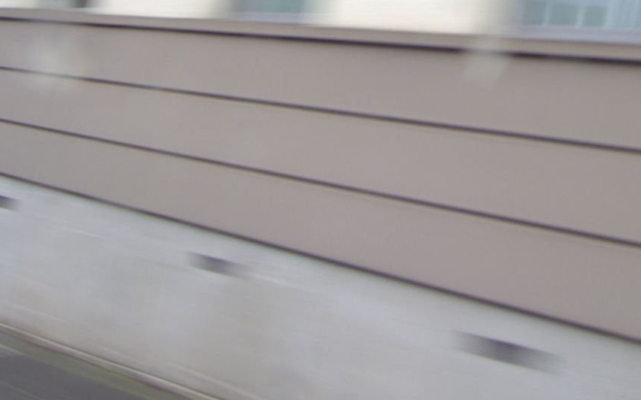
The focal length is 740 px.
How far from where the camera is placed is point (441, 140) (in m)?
4.01

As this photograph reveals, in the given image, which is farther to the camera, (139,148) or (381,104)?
(139,148)

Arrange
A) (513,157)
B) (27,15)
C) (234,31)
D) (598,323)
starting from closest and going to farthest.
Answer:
1. (598,323)
2. (513,157)
3. (234,31)
4. (27,15)

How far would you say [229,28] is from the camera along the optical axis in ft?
16.5

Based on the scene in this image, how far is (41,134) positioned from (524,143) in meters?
4.08

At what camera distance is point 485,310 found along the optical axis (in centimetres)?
377

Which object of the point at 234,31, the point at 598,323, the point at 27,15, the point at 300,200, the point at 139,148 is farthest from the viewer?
the point at 27,15

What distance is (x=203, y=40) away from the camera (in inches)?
204

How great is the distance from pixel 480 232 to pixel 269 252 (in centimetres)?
146

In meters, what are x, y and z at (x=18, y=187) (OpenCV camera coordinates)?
(-2.44, -0.10, 6.38)

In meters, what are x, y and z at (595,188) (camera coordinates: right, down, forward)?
(1.33, -0.06, 3.46)

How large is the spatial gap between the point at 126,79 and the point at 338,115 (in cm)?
199

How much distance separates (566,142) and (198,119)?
101 inches

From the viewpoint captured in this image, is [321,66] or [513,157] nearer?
[513,157]

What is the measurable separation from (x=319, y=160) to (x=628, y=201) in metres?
1.86

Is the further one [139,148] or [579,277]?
[139,148]

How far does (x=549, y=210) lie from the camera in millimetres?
3585

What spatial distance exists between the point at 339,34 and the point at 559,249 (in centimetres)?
185

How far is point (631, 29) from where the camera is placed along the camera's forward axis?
3.77m

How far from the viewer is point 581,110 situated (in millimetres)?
3530

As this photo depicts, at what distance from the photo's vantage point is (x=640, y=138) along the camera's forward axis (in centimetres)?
335

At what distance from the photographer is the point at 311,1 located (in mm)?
5263

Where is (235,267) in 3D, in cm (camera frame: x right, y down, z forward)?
(-54, 42, 484)
